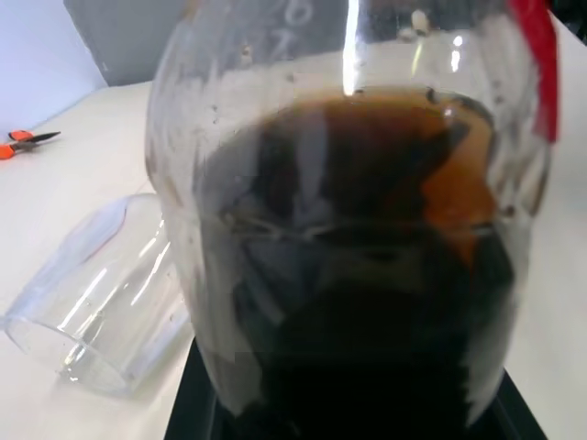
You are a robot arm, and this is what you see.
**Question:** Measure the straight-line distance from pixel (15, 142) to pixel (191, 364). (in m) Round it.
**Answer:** 0.68

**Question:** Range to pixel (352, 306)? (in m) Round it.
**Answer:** 0.08

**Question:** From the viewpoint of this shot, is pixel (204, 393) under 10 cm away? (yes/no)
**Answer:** yes

